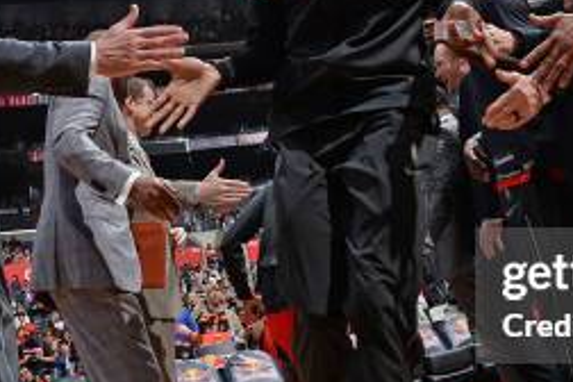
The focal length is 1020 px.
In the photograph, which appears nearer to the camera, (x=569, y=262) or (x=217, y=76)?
(x=217, y=76)

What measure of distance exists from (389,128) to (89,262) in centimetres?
133

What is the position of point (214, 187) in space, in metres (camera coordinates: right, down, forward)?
(-0.27, -0.01, 3.97)

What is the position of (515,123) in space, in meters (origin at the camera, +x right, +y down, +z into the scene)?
(0.54, -0.16, 2.39)

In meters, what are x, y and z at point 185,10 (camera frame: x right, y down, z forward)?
(-2.36, -4.25, 23.95)

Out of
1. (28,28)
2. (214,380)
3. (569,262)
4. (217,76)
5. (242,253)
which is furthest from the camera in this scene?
(28,28)

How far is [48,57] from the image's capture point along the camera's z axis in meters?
1.85

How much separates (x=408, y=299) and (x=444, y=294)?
10188mm

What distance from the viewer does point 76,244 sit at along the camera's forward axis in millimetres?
3585

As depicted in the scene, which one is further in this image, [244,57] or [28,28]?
[28,28]

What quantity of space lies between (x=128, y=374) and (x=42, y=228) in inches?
24.8

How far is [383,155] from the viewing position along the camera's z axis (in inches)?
106

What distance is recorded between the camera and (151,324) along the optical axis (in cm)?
390

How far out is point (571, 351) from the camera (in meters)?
3.77

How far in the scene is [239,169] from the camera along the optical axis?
983 inches

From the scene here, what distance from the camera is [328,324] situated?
293cm

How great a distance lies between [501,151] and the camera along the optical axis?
13.4 ft

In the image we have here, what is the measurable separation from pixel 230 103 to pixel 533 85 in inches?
890

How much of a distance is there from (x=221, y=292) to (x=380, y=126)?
46.4 feet

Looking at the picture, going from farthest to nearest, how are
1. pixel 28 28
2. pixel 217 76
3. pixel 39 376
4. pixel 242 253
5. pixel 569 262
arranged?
pixel 28 28
pixel 39 376
pixel 242 253
pixel 569 262
pixel 217 76

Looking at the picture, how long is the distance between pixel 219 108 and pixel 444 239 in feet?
66.3

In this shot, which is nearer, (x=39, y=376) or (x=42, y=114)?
(x=39, y=376)

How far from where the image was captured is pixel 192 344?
1217 centimetres
